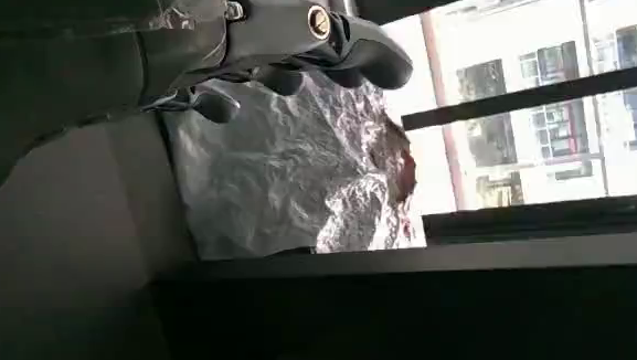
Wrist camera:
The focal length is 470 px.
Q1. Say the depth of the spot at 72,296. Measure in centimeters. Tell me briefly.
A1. Approximately 26.8 cm.

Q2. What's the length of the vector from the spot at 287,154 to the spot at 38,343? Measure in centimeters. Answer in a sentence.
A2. The distance is about 24.0 cm.

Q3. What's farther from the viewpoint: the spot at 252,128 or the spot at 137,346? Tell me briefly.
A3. the spot at 252,128

